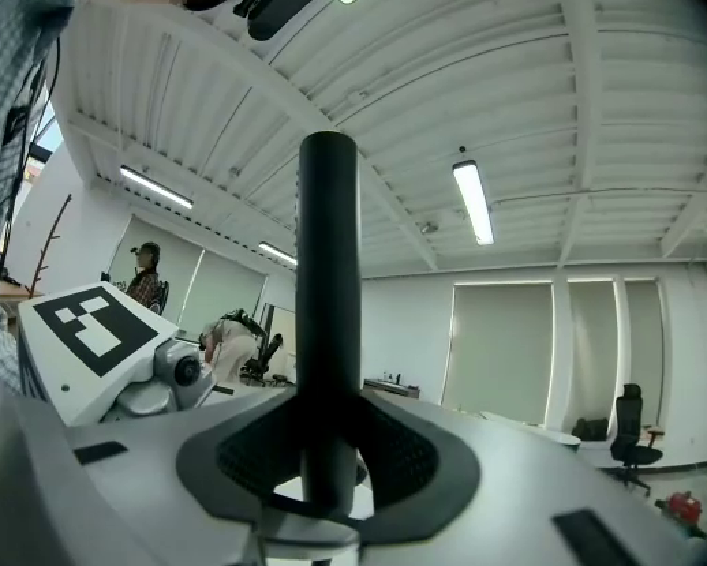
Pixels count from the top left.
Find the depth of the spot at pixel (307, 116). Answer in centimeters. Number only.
137.9
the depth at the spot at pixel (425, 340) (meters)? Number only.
3.562
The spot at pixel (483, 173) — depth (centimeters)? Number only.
178.8
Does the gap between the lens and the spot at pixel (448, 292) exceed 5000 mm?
No
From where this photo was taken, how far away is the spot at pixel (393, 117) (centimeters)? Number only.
145.7
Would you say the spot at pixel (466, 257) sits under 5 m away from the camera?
Yes
